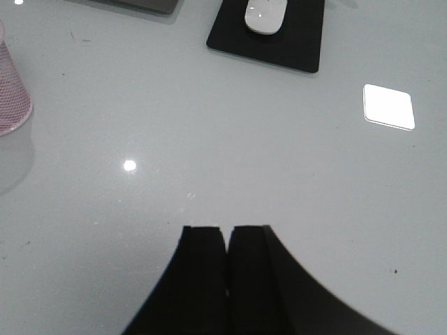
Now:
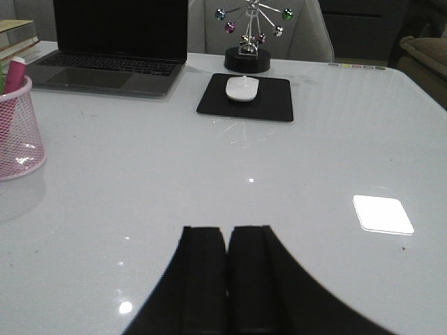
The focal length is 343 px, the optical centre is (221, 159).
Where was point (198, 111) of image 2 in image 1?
[208, 44]
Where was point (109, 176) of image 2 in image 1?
[104, 141]
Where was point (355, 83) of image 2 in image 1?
[400, 11]
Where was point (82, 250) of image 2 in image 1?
[76, 243]
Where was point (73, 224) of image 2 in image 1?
[66, 207]
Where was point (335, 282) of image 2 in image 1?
hidden
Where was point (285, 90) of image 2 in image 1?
[316, 19]
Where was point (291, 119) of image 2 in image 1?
[316, 68]
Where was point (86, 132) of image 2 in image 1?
[78, 67]
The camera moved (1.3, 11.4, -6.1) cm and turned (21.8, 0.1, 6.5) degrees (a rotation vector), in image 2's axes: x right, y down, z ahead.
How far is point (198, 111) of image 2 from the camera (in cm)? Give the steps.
Same point in image 1: (208, 44)
Lens distortion: small
With the camera's turn undone = (208, 44) rotated by (-21.8, -0.1, -6.5) degrees = (203, 180)
Shift in y = 180 − 111 = 69 px
Pixels from centre = 180 − 159 = 21 px
Depth = (focal length × move down − pixels from centre × move ahead) / shift = (343 × 11.4 − 21 × (-6.1)) / 69 = (3910.2 − (-128.1)) / 69 = 4038.3 / 69 = 58.5 cm
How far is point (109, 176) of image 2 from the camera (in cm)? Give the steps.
Same point in image 1: (104, 141)
Lens distortion: small
With the camera's turn undone = (104, 141) rotated by (-21.8, -0.1, -6.5) degrees = (102, 290)
Shift in y = 290 − 176 = 114 px
Pixels from centre = 290 − 159 = 131 px
Depth = (focal length × move down − pixels from centre × move ahead) / shift = (343 × 11.4 − 131 × (-6.1)) / 114 = (3910.2 − (-799.1)) / 114 = 4709.3 / 114 = 41.3 cm
